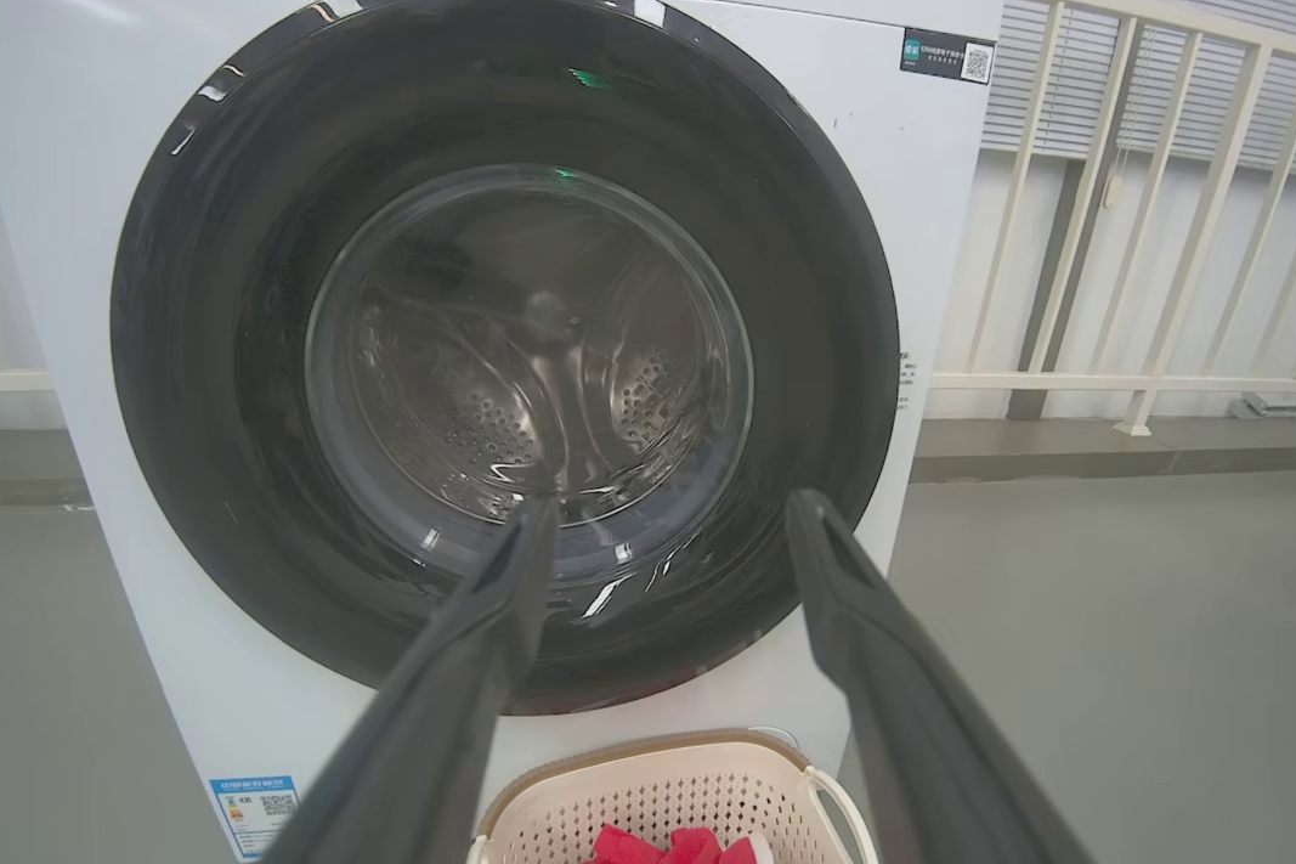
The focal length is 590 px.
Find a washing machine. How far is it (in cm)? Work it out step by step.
Pixel: (473, 248)
Edge pixels: (68, 423), (918, 423)
Apparent span = 918 - 68 = 850 px
Real span ~ 57.2 cm
Distance from the camera = focal length * real span / apparent span = 590 * 57.2 / 850 = 39.7 cm
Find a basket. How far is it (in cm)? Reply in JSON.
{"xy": [726, 780], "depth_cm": 53.2}
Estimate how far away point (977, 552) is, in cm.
107.3
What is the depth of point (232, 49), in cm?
29.9
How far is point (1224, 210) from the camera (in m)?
1.34
